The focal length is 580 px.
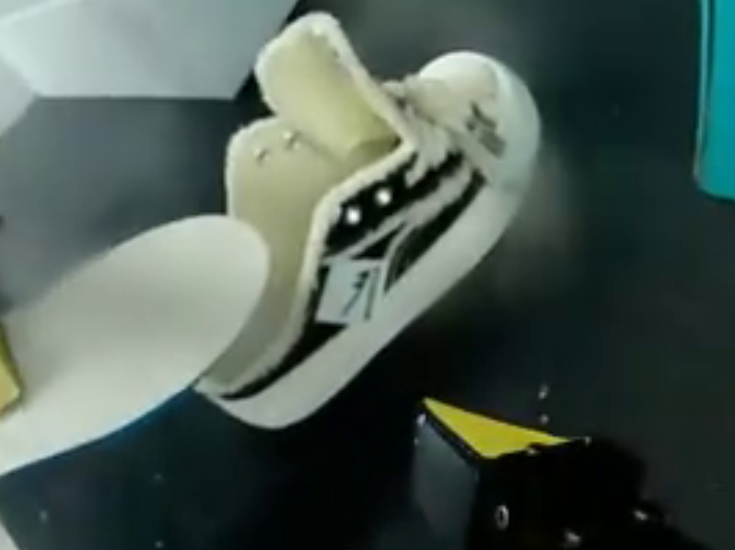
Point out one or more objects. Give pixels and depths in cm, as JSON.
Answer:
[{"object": "insole", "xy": [120, 330], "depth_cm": 23.9}, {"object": "shoe", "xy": [393, 203], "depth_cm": 27.6}]

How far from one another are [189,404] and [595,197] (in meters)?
0.273

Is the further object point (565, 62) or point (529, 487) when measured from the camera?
point (565, 62)

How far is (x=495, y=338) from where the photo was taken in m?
0.303

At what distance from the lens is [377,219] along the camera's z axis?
0.274 metres

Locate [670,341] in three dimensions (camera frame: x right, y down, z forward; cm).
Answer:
(15.5, 3.6, 26.6)

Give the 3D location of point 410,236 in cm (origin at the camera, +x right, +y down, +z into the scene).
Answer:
(2.2, -1.9, 29.3)

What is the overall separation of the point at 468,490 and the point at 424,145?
8.29 inches

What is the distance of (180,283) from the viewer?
0.837 feet

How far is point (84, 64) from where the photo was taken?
21.19 inches

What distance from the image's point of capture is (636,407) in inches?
10.15

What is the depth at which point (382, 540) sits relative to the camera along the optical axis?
0.268m

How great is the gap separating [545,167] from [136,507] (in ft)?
1.053

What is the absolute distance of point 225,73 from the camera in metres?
0.479

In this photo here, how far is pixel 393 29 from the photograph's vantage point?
462 millimetres

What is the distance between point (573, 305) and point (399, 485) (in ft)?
0.412

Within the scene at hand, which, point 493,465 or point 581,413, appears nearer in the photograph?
point 493,465

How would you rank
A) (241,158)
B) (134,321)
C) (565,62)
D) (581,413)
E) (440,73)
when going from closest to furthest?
(134,321)
(581,413)
(241,158)
(440,73)
(565,62)
